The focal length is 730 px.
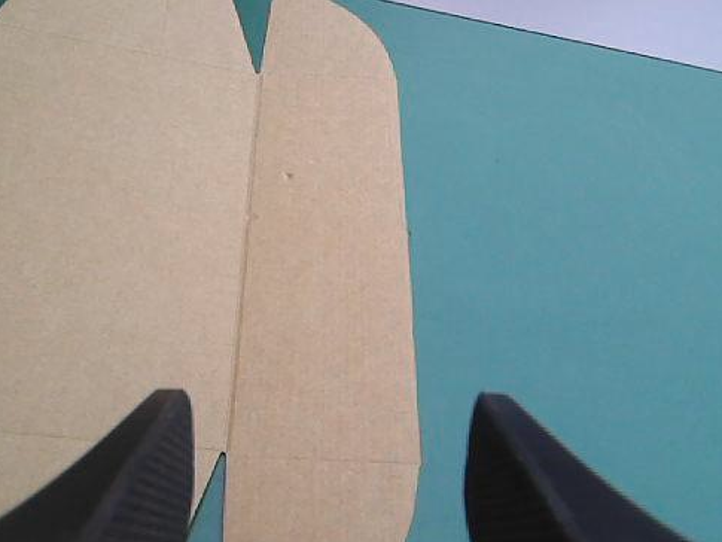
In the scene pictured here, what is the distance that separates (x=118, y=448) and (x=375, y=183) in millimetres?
394

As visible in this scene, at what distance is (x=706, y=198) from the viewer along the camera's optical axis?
50.0 cm

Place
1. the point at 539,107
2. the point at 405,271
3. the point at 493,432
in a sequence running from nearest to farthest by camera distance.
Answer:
the point at 493,432 < the point at 405,271 < the point at 539,107

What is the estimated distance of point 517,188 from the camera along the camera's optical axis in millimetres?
488

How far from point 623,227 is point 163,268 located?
0.947 feet

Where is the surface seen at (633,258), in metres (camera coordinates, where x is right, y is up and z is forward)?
(0.168, 0.008, 0.468)

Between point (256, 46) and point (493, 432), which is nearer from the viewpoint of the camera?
point (493, 432)

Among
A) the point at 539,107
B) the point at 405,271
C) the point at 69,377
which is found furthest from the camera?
the point at 539,107

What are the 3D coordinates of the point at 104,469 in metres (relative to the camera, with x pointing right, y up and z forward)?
(-0.031, -0.024, 0.090)

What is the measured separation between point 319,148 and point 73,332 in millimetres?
199

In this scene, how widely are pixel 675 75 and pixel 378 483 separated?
38.5 centimetres

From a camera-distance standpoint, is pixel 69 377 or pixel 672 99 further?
pixel 672 99

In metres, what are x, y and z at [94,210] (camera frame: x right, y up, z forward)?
(-0.159, 0.036, 0.432)

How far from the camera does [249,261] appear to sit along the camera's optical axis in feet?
1.44

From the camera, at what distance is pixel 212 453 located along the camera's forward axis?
1.225 ft

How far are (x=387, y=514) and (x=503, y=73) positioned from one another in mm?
331

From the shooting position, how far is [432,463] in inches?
15.16

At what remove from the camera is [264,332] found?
1.357 feet

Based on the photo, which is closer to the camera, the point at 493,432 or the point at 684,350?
the point at 493,432

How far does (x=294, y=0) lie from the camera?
1.857 feet

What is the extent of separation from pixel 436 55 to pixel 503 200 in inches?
5.36

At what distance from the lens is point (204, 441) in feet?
1.23

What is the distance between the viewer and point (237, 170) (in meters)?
0.47
